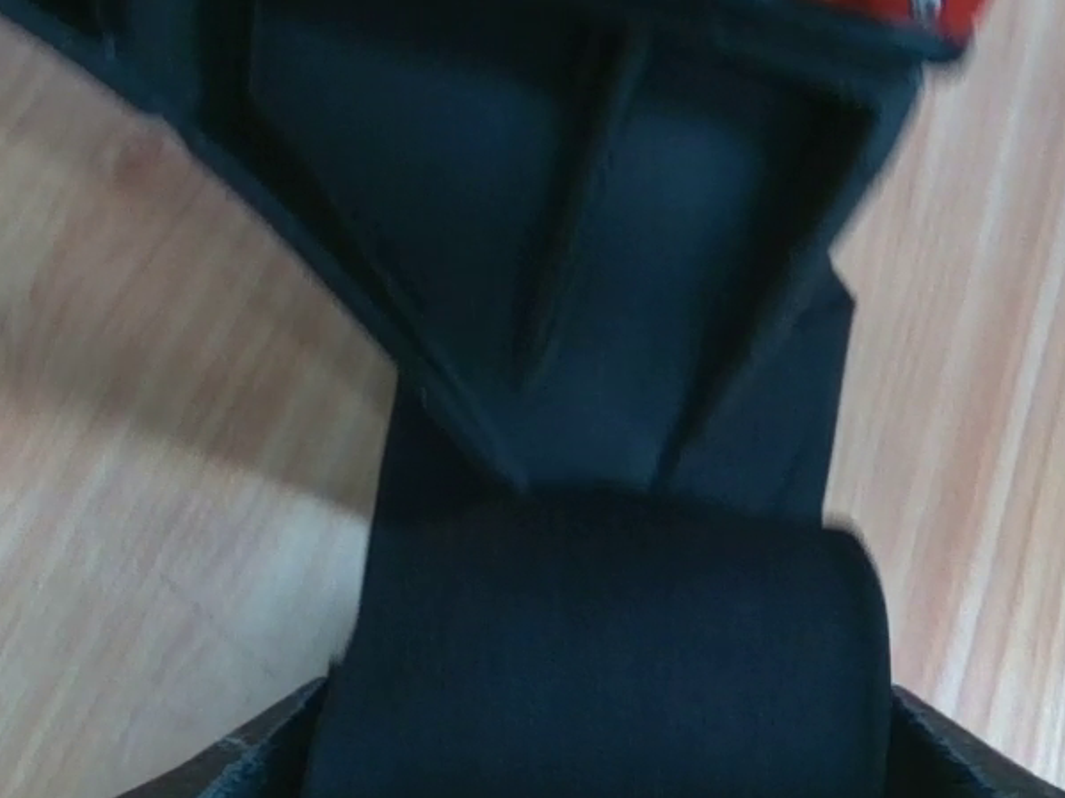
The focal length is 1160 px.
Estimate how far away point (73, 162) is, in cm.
16.0
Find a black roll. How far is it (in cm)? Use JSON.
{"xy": [598, 750], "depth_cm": 12.1}
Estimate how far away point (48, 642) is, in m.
0.15
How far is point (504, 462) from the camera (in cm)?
14.2
